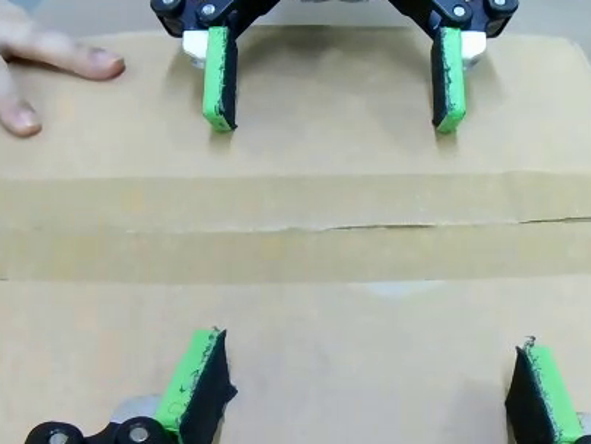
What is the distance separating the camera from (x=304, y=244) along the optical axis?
0.183m

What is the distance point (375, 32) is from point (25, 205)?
183mm

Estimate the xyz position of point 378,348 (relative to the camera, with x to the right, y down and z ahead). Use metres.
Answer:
(0.025, 0.039, 0.159)

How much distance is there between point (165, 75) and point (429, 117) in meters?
0.123

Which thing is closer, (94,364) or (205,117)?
(94,364)

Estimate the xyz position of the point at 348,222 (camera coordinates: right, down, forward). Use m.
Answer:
(0.019, 0.000, 0.187)

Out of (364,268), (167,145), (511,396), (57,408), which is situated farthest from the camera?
(167,145)

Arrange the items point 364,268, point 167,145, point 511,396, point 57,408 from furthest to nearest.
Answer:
point 167,145, point 364,268, point 57,408, point 511,396

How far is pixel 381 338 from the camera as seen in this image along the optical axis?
0.161m

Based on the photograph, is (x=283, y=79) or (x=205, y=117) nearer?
(x=205, y=117)

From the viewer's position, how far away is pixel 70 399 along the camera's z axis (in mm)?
151

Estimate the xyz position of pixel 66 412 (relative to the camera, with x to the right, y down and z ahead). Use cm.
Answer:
(-7.3, 5.9, 14.9)

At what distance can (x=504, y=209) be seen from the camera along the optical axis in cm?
18.7

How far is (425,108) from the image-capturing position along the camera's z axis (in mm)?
220

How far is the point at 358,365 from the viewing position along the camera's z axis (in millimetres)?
156

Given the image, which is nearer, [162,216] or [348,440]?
[348,440]

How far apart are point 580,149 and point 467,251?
7.8cm

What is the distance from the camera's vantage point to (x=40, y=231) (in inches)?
7.47

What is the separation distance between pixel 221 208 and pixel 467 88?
125 millimetres

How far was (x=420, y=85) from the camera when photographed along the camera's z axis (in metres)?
0.230

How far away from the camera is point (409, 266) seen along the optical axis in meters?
0.175

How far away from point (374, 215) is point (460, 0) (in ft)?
0.310

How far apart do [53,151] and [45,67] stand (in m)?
0.066
